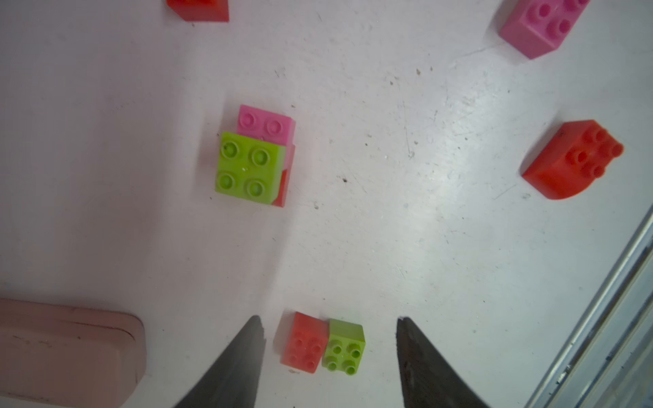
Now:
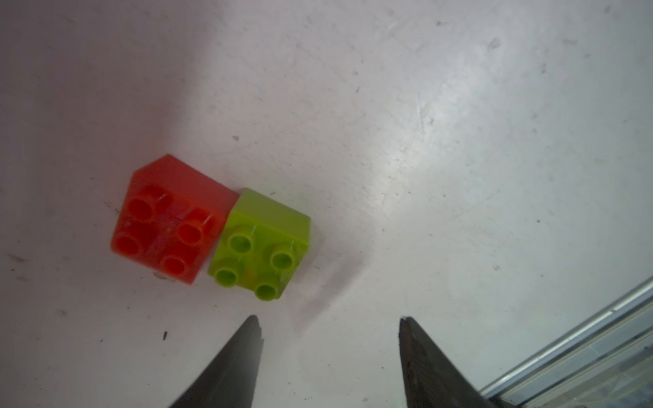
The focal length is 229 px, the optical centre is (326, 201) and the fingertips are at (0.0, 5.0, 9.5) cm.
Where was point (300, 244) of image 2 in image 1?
[362, 344]
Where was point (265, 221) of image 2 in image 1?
[344, 336]
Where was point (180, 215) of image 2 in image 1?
[310, 341]
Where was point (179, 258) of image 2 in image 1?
[312, 361]
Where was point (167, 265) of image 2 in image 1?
[307, 364]
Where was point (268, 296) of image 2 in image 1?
[351, 372]
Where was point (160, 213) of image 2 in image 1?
[303, 342]
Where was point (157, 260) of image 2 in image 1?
[303, 363]
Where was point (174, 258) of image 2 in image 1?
[310, 361]
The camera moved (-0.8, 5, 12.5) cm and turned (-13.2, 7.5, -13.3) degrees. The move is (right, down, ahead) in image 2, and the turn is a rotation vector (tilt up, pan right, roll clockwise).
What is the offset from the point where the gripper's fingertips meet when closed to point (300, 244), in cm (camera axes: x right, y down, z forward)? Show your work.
Match in image 1: (362, 344)
Lens distortion: small, but non-square pixels can throw off triangulation
Depth ≈ 8.6 cm
Right of the camera = (x − centre x) × depth ÷ focal length = (300 − 326) × 8.6 ÷ 229 = -1.0 cm
Down from the camera = (y − centre y) × depth ÷ focal length = (244 − 201) × 8.6 ÷ 229 = 1.6 cm
Offset = (right, down, depth) − fingertips = (-1.0, 1.6, 8.6) − (0.0, 5.0, 9.5) = (-1.0, -3.4, -0.9) cm
Is that point where the fingertips would close? no
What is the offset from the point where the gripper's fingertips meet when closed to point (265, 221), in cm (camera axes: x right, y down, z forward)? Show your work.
Match in image 1: (344, 336)
Lens distortion: small, but non-square pixels can throw off triangulation
Depth ≈ 8.3 cm
Right of the camera = (x − centre x) × depth ÷ focal length = (265 − 326) × 8.3 ÷ 229 = -2.2 cm
Down from the camera = (y − centre y) × depth ÷ focal length = (221 − 201) × 8.3 ÷ 229 = 0.7 cm
Offset = (right, down, depth) − fingertips = (-2.2, 0.7, 8.3) − (0.0, 5.0, 9.5) = (-2.2, -4.3, -1.2) cm
Is that point where the fingertips would close? no
